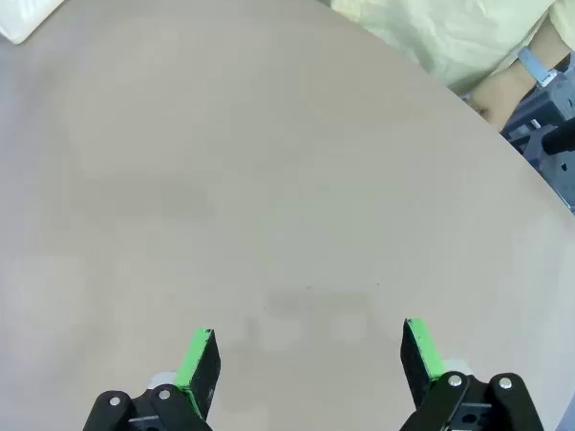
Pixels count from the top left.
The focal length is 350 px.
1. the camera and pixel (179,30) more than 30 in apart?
No
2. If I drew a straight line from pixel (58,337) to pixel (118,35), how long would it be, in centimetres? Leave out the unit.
31.0
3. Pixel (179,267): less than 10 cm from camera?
No
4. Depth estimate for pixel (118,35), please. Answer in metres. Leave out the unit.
0.307
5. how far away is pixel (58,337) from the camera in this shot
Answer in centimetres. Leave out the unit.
24.3
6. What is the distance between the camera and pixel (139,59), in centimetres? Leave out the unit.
30.3
